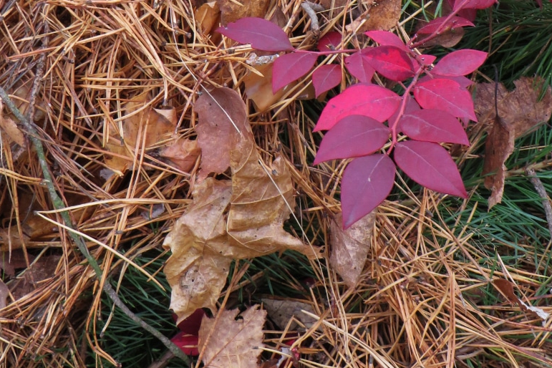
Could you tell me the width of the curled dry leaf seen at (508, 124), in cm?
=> 3.6 centimeters, roughly.
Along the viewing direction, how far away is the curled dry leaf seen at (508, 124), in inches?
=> About 28.4 inches from the camera.
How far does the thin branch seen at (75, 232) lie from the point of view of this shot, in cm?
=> It's about 67.9 centimeters away.
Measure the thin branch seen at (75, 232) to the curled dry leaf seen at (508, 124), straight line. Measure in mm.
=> ~251 millimeters
